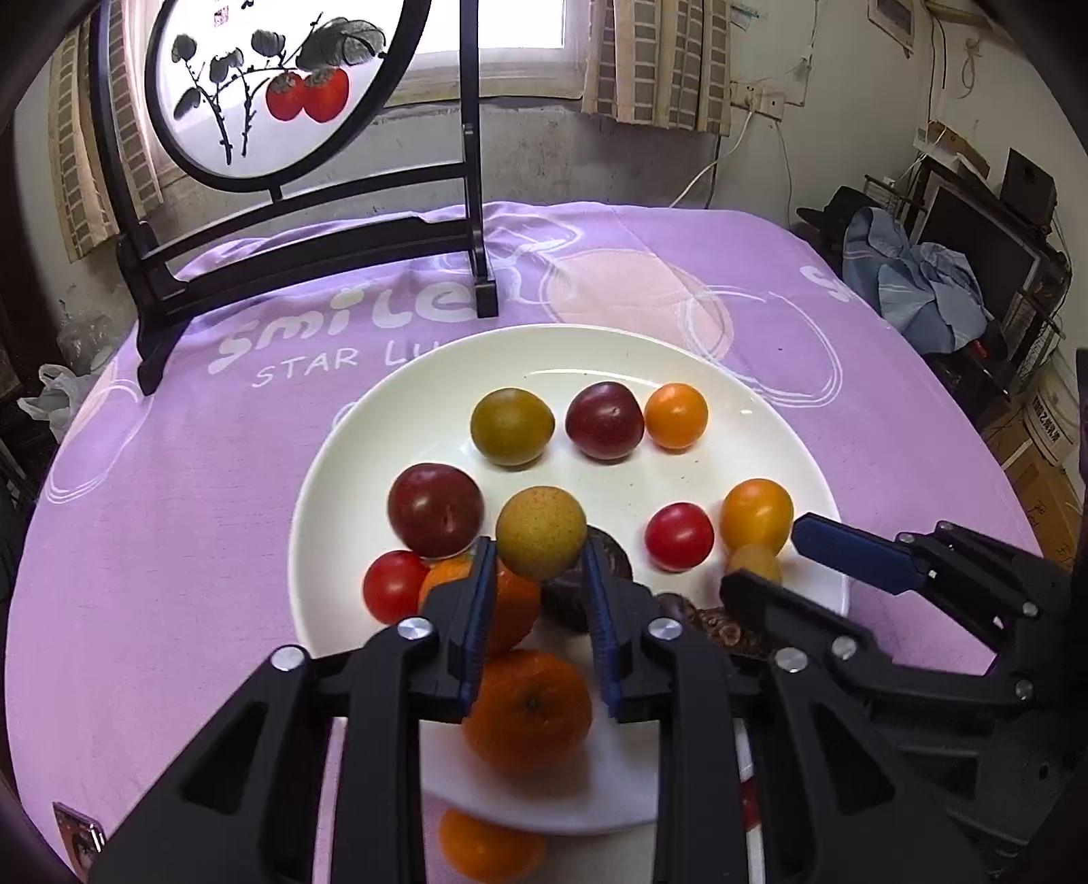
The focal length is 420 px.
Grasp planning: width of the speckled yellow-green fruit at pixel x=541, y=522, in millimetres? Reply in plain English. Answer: Side to side, the width of the speckled yellow-green fruit at pixel x=541, y=522 is about 24 mm.
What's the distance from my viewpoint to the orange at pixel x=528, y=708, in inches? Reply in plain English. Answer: The camera sees the orange at pixel x=528, y=708 at a depth of 4.3 in.
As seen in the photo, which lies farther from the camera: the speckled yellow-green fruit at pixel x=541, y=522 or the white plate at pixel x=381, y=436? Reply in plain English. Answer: Of the speckled yellow-green fruit at pixel x=541, y=522 and the white plate at pixel x=381, y=436, the one sitting further away is the white plate.
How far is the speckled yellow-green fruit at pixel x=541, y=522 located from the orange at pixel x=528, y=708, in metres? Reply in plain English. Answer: The orange at pixel x=528, y=708 lies at a distance from the speckled yellow-green fruit at pixel x=541, y=522 of about 0.059 m.
